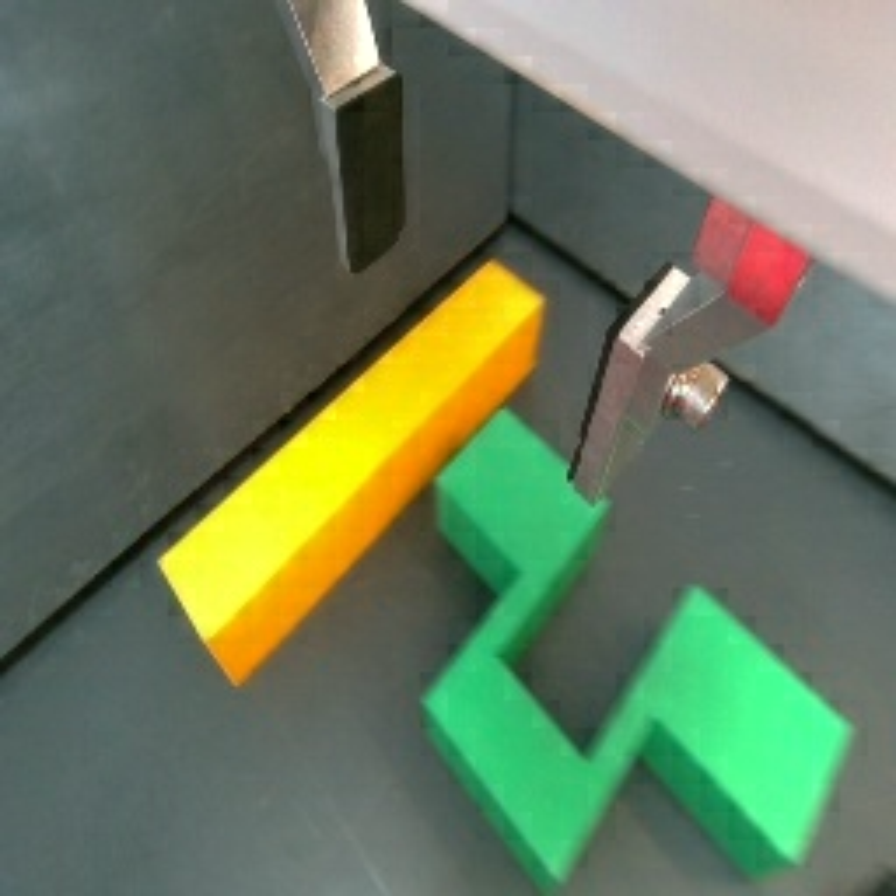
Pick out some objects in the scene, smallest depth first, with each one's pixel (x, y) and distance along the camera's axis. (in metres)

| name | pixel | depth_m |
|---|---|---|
| green zigzag block | [729, 729] | 0.190 |
| yellow rectangular block | [253, 568] | 0.216 |

